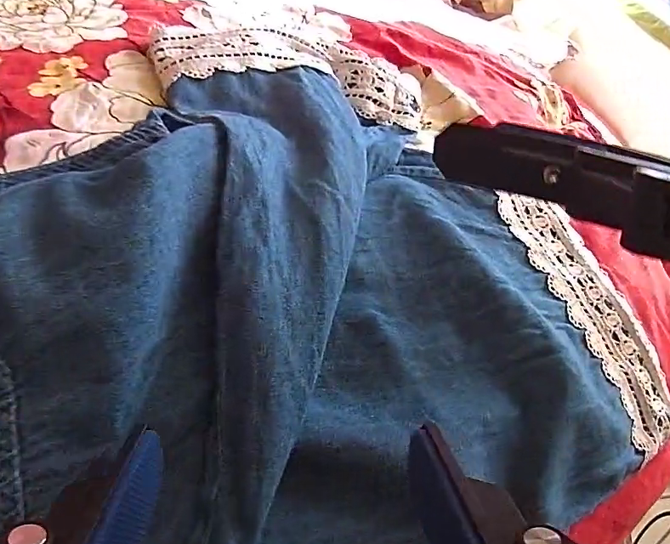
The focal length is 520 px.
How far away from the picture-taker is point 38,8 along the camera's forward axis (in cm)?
28.7

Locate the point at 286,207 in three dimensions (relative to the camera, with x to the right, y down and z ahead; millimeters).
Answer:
(-18, -24, 195)

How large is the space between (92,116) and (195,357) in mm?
156

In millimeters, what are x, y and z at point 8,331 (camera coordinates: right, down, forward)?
(-86, 15, 118)

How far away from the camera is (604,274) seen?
0.312m

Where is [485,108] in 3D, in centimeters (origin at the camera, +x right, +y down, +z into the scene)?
(12.7, -13.7, 41.3)

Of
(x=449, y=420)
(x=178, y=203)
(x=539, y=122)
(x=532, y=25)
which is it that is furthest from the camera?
(x=532, y=25)

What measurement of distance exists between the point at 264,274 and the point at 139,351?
5.0 centimetres

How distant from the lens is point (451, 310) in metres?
0.226

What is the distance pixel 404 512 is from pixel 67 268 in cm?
13.2

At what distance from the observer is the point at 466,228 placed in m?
0.277

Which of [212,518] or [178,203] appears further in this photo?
[178,203]

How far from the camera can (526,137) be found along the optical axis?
14.6 centimetres

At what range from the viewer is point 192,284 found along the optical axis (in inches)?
6.21

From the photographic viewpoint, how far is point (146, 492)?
9.7cm

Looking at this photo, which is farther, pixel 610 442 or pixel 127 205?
pixel 610 442

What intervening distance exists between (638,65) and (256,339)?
75.63 inches

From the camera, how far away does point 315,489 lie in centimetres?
15.4

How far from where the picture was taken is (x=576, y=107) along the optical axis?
563 mm

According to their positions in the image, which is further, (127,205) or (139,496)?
(127,205)

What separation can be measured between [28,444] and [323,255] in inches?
4.59

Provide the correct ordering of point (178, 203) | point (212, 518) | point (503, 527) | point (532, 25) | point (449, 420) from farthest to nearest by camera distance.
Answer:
point (532, 25)
point (449, 420)
point (178, 203)
point (212, 518)
point (503, 527)

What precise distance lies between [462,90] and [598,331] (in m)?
0.248
